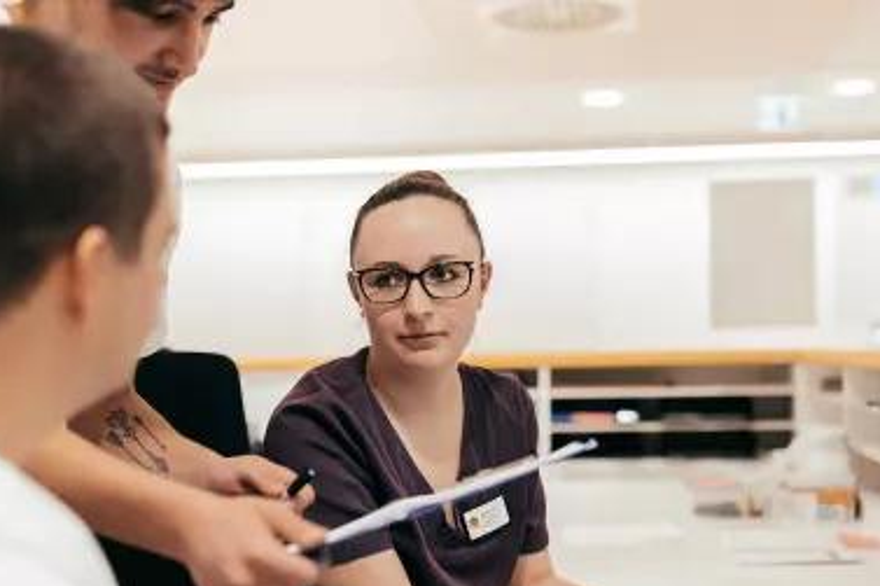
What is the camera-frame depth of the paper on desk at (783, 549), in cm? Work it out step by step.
Edges: (727, 550), (850, 551)
Real size parallel to the image plane: about 25.8 cm
Size in the image = sqrt((850 - 727)^2 + (551 - 550)^2) = 123 px
Focal length: about 1210 px
Depth = focal length * real size / size in the image = 1210 * 25.8 / 123 = 253.8 cm
